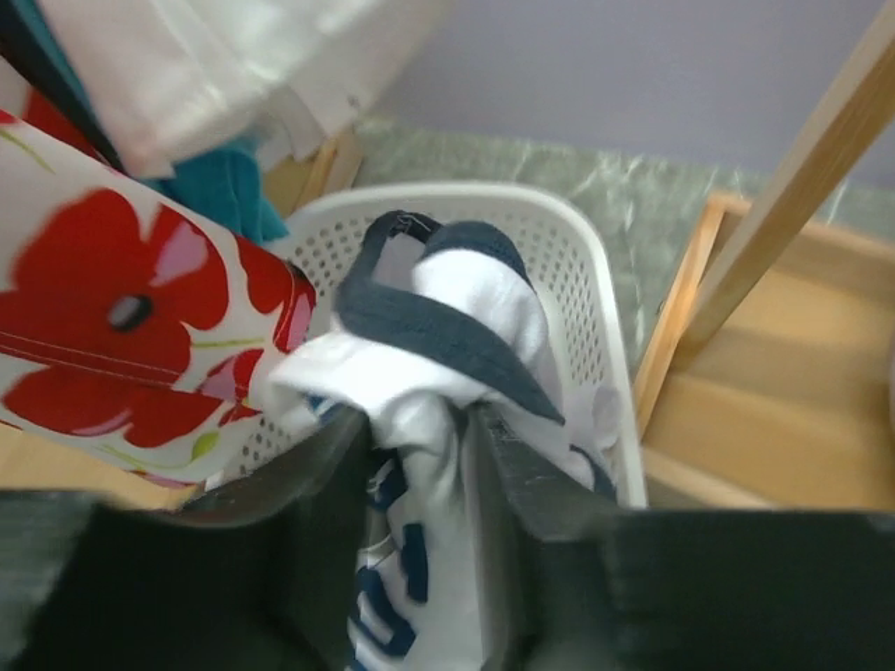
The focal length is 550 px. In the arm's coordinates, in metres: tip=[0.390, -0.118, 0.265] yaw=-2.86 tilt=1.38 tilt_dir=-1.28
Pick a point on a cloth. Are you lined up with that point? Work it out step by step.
Cloth: pixel (417, 355)
Where the gripper would land if lowered straight down: (423, 403)
Error right in the picture ≈ 0.000 m
Error up in the picture ≈ 0.003 m
Picture right, in the arm's axes = (cos(yaw), sin(yaw)) = (cos(-2.86), sin(-2.86)) = (-0.961, -0.278)
Picture up, in the arm's axes = (-sin(yaw), cos(yaw)) = (0.278, -0.961)
Move = error right · picture right + error up · picture up = 0.000 · (-0.961, -0.278) + 0.003 · (0.278, -0.961) = (0.001, -0.003) m
New position = tip + move = (0.390, -0.118) + (0.001, -0.003) = (0.391, -0.121) m
Distance to move = √(0.001² + (-0.003)²) = 0.003 m
Lined up (within 0.02 m)? 0.003 < 0.02, so yes
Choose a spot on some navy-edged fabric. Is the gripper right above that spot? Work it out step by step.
Navy-edged fabric: pixel (386, 315)
Where the gripper would land if lowered straight down: (423, 403)
Error right in the picture ≈ -0.008 m
Error up in the picture ≈ 0.014 m
Picture right, in the arm's axes = (cos(yaw), sin(yaw)) = (cos(-2.86), sin(-2.86)) = (-0.961, -0.278)
Picture up, in the arm's axes = (-sin(yaw), cos(yaw)) = (0.278, -0.961)
Move = error right · picture right + error up · picture up = -0.008 · (-0.961, -0.278) + 0.014 · (0.278, -0.961) = (0.012, -0.011) m
New position = tip + move = (0.390, -0.118) + (0.012, -0.011) = (0.402, -0.129) m
Distance to move = √(0.012² + (-0.011)²) = 0.016 m
Lined up (within 0.02 m)? 0.016 < 0.02, so yes
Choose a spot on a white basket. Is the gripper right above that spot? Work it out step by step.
White basket: pixel (557, 243)
Where the gripper would land if lowered straight down: (423, 403)
Error right in the picture ≈ 0.079 m
Error up in the picture ≈ 0.196 m
Picture right, in the arm's axes = (cos(yaw), sin(yaw)) = (cos(-2.86), sin(-2.86)) = (-0.961, -0.278)
Picture up, in the arm's axes = (-sin(yaw), cos(yaw)) = (0.278, -0.961)
Move = error right · picture right + error up · picture up = 0.079 · (-0.961, -0.278) + 0.196 · (0.278, -0.961) = (-0.021, -0.210) m
New position = tip + move = (0.390, -0.118) + (-0.021, -0.210) = (0.369, -0.328) m
Distance to move = √((-0.021)² + (-0.210)²) = 0.211 m
Lined up (within 0.02 m)? 0.211 ≥ 0.02, so no
